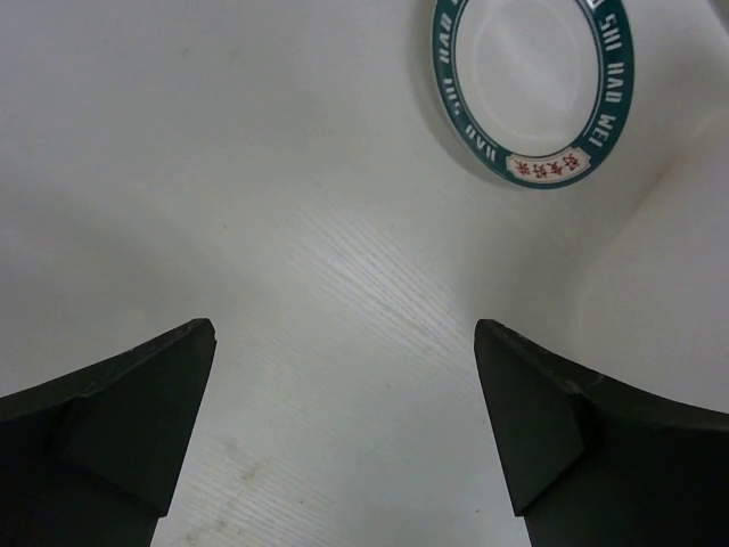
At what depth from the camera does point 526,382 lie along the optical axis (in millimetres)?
109

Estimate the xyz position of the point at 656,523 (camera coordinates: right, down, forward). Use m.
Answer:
(0.044, 0.037, 0.066)

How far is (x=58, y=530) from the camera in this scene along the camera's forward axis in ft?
0.25

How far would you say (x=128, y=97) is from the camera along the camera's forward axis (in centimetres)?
24.1

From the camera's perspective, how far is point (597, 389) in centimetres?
8.8

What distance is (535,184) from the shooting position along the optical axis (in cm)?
32.1

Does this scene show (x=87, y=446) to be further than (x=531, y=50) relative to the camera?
No

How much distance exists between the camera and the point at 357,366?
301mm

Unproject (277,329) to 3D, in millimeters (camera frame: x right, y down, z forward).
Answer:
(-57, 31, 279)

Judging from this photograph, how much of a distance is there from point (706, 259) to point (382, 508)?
11.42 inches

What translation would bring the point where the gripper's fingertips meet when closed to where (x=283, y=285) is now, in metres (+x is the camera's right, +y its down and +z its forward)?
(-0.047, -0.013, 0.129)

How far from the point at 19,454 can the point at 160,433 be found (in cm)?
4.7

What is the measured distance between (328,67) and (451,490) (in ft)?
1.02

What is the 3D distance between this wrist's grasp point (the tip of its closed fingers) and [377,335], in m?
0.16

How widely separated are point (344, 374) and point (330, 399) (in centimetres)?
1.9

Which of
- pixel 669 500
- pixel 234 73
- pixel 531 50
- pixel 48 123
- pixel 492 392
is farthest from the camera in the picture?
pixel 531 50

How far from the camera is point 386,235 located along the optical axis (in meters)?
0.30

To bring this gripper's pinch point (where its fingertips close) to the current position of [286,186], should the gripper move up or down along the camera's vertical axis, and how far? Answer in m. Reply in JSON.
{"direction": "up", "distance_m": 0.074}

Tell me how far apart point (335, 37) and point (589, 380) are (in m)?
0.26

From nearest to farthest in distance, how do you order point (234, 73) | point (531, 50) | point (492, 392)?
point (492, 392) → point (234, 73) → point (531, 50)

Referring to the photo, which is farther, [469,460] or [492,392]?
[469,460]

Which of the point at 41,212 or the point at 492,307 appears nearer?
the point at 41,212

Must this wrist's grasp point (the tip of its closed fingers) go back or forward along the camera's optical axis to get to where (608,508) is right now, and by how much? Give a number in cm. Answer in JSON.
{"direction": "back", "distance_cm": 7.5}

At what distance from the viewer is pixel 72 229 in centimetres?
23.7

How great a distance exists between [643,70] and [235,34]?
0.33m

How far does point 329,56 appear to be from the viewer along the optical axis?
278 millimetres

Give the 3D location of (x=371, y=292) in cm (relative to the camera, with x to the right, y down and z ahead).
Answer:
(0.3, 0.8, 30.0)
